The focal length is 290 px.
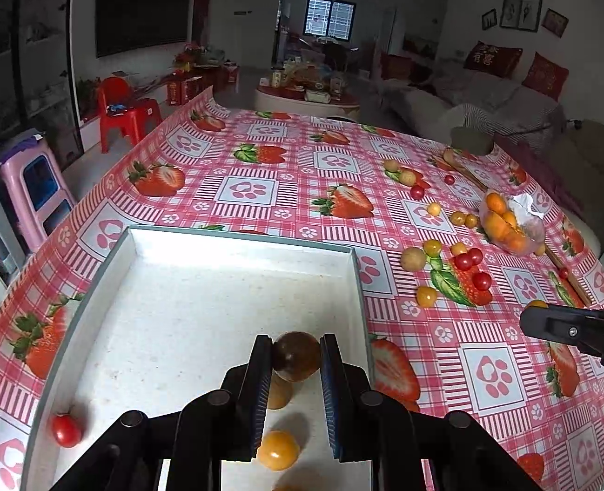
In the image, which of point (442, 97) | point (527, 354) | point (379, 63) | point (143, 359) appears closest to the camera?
point (143, 359)

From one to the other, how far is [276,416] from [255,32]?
18.193 ft

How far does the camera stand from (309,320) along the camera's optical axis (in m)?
0.222

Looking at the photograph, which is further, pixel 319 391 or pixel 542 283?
pixel 542 283

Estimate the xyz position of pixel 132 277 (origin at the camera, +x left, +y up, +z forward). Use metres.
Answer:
(0.154, -0.026, 0.228)

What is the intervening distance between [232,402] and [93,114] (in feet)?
7.389

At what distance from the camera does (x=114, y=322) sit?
7.50 inches

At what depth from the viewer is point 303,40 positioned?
15.007 ft

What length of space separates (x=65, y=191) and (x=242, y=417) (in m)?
1.546

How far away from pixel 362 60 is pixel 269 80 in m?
3.392

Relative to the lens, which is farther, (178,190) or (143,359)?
(178,190)

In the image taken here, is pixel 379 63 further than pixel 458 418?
Yes

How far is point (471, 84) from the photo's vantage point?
2140 millimetres

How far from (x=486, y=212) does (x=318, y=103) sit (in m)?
1.479

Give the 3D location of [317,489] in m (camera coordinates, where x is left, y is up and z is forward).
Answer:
(-0.010, -0.144, 0.125)

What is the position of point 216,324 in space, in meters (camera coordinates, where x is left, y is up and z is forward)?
(0.065, -0.059, 0.206)

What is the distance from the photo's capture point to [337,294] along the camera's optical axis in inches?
9.65

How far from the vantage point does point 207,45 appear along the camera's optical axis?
3.454 metres

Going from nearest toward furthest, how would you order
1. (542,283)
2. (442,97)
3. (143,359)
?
(143,359) → (542,283) → (442,97)

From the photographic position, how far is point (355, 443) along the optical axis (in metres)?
0.062

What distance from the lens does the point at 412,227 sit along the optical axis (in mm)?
354

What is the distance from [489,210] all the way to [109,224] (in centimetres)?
48.8

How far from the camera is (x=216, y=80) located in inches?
118.75
